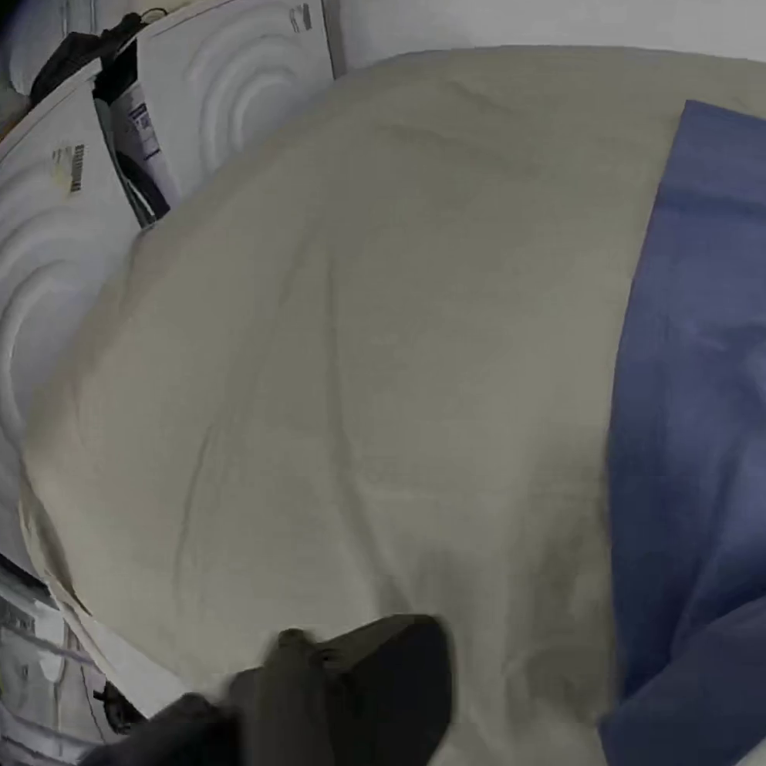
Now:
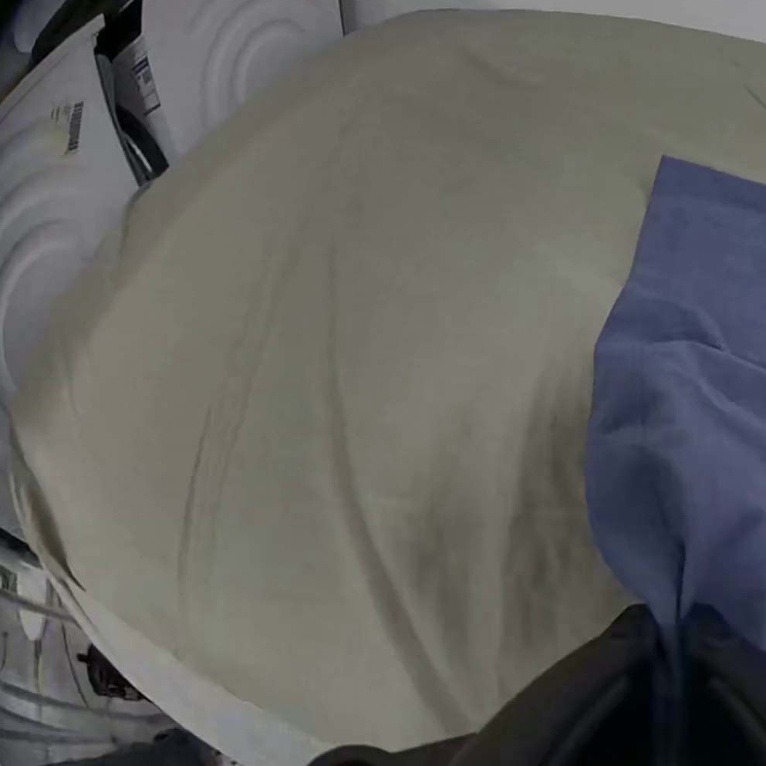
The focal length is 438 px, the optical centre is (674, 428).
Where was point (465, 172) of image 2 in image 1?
[464, 187]
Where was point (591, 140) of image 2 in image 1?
[585, 151]
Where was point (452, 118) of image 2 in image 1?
[448, 142]
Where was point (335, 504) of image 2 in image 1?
[336, 502]
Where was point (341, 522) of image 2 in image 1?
[342, 520]
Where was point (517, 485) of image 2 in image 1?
[526, 472]
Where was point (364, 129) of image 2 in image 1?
[363, 158]
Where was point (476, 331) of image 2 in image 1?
[480, 327]
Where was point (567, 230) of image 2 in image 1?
[567, 231]
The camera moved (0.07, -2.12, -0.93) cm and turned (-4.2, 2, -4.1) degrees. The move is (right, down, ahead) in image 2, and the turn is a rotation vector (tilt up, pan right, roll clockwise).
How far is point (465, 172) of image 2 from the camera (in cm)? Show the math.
In image 1: (464, 187)
Lens distortion: too large to triangulate
Depth by eye: about 24.7 cm
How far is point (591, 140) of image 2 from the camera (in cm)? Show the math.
In image 1: (585, 151)
Lens distortion: too large to triangulate
Depth by eye: about 28.6 cm
